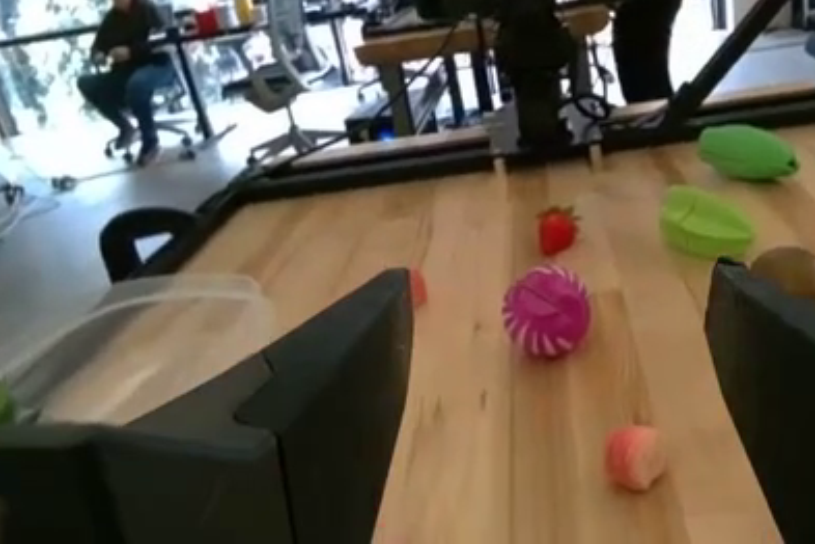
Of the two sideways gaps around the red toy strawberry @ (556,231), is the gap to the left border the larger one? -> Yes.
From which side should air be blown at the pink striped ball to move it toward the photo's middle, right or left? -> Right.
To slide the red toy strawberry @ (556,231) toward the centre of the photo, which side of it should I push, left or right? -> Right.
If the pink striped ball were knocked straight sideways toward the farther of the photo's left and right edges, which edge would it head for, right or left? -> Left.
